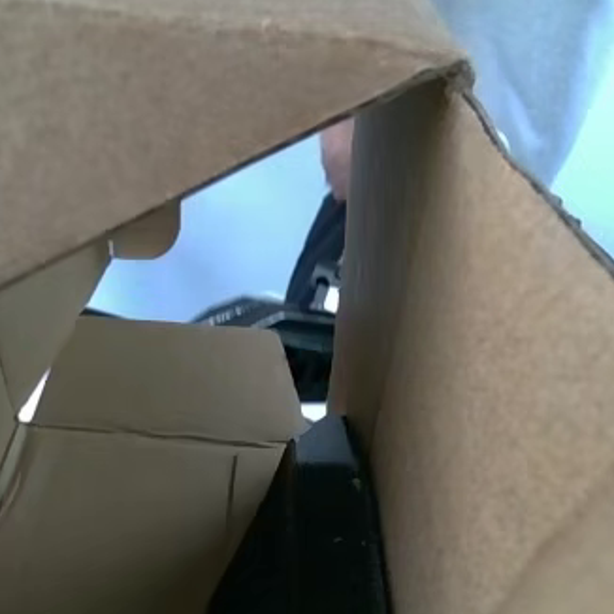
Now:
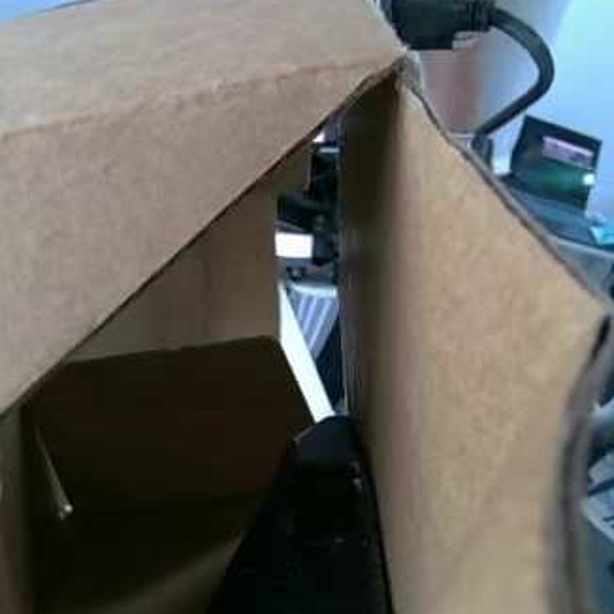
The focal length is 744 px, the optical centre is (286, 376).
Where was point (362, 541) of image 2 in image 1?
on the gripper
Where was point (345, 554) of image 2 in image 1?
on the gripper
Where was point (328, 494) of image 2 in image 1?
on the gripper
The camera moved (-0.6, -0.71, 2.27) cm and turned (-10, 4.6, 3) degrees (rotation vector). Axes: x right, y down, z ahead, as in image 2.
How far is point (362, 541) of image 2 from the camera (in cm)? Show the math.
Same point in image 1: it moves with the camera, so can't triangulate
Depth by eye: about 7.1 cm
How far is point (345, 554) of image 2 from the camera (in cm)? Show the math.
Same point in image 1: it moves with the camera, so can't triangulate
Depth by eye: about 7.0 cm
